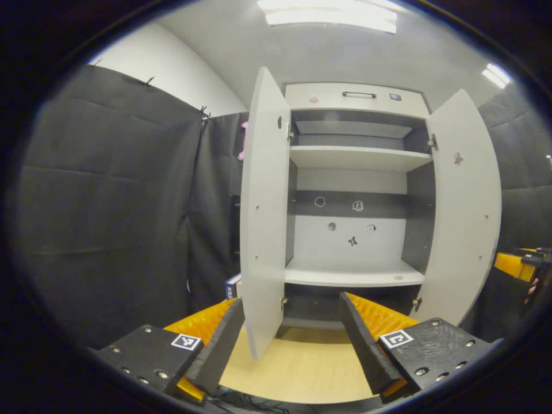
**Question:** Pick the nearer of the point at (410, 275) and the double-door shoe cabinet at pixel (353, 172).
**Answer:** the point at (410, 275)

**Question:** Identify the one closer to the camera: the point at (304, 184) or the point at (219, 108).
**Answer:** the point at (304, 184)

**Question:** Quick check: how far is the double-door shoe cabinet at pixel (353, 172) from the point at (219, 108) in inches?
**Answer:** 71.0in

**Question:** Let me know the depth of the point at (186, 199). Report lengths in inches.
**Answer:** 47.4in

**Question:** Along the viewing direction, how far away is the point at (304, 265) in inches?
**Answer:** 29.7in

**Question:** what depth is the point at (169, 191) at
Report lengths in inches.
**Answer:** 42.3in

